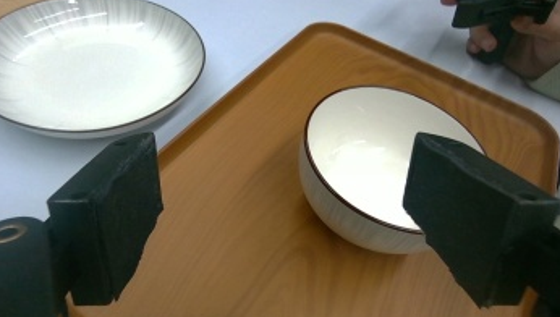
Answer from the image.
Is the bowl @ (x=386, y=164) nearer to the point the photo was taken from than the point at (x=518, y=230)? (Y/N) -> N
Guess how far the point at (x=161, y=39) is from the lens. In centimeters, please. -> Maybe 33.3cm.
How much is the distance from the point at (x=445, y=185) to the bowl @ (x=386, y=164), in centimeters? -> Just about 17.9cm.
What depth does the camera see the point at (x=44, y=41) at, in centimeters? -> Close to 30.6cm.
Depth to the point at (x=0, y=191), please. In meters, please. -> Depth: 0.221m.
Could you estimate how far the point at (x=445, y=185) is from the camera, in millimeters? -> Roughly 92mm from the viewpoint.
